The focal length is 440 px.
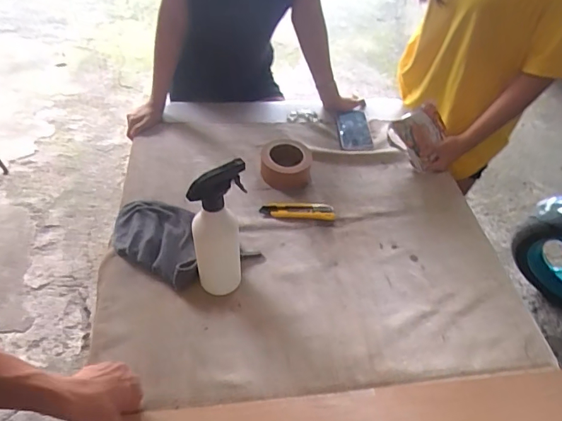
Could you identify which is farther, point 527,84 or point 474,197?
point 474,197

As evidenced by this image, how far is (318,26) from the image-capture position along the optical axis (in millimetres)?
1018

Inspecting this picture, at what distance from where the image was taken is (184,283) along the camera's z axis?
2.421 feet

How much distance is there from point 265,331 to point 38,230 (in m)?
1.520

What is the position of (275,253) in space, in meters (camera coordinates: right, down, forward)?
(-0.009, 0.080, 0.825)

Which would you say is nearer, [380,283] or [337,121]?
[380,283]

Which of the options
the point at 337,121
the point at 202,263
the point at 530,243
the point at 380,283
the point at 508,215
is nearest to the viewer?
the point at 202,263

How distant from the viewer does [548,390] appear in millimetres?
620

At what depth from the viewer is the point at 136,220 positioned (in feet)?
2.755

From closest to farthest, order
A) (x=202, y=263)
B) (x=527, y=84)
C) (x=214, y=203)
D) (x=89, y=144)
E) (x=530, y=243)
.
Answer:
1. (x=214, y=203)
2. (x=202, y=263)
3. (x=527, y=84)
4. (x=530, y=243)
5. (x=89, y=144)

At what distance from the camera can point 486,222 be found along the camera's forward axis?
1.972 meters

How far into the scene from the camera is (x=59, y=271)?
1707mm

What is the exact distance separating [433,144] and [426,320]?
1.311ft

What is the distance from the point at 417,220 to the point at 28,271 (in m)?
1.500

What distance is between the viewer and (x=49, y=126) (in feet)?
7.808

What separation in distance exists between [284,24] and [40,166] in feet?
4.940

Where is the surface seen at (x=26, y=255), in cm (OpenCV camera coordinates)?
(-99.4, 17.7, 178.3)

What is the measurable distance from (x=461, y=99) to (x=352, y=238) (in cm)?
41.7

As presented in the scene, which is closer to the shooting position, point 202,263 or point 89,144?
point 202,263

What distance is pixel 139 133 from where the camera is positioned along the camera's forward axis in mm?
1037

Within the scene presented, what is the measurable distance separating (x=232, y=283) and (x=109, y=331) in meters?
0.199

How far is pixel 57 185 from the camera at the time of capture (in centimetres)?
202.1

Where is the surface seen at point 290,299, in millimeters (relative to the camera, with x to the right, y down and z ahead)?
(16, 149, 748)
